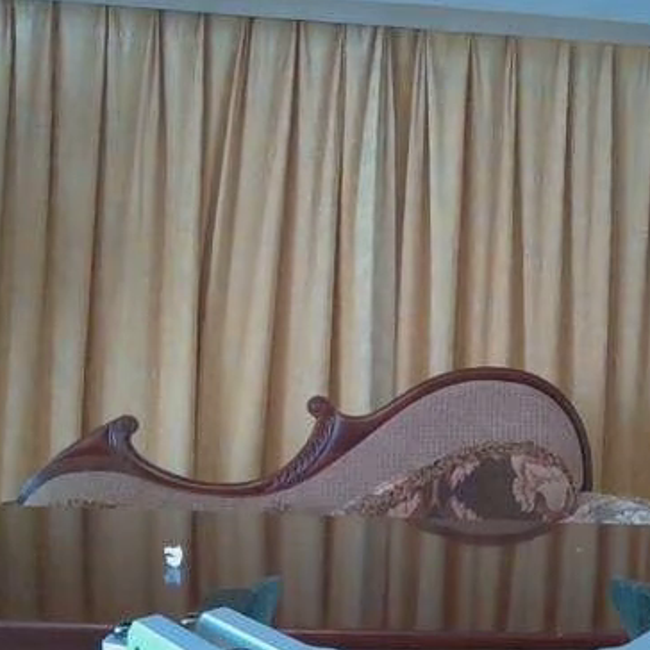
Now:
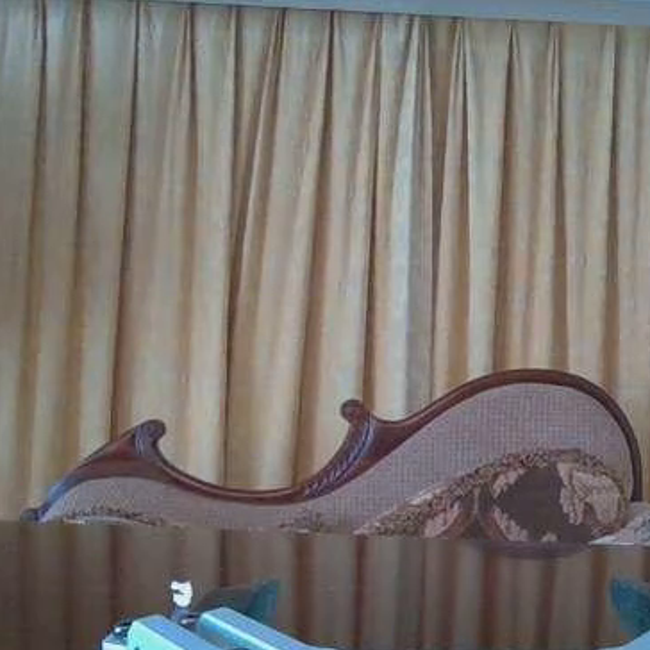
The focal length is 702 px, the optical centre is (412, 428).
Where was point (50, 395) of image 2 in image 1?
[22, 392]
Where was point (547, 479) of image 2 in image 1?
[501, 470]
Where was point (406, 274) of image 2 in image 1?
[370, 275]
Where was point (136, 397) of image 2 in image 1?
[107, 394]
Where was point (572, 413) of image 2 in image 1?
[526, 408]
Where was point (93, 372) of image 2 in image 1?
[64, 369]
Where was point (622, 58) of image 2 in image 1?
[575, 71]
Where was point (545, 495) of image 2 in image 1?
[499, 485]
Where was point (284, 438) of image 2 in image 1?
[253, 433]
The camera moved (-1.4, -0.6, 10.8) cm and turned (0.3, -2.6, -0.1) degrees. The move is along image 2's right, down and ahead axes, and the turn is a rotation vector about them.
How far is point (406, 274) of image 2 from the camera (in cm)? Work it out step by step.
Match in image 1: (370, 275)
Lens distortion: small
With the camera's turn undone = (370, 275) rotated by (-0.3, 2.6, 0.1) degrees = (402, 279)
Shift in y = 279 − 274 = 5 px, too small to triangulate
Depth by eye ≈ 243.6 cm
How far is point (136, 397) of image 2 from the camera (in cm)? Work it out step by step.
Match in image 1: (107, 394)
Lens distortion: small
With the camera's turn undone = (107, 394) rotated by (-0.3, 2.6, 0.1) degrees = (144, 398)
Shift in x = 144 − 136 = 8 px, too small to triangulate
Depth by eye ≈ 246.9 cm
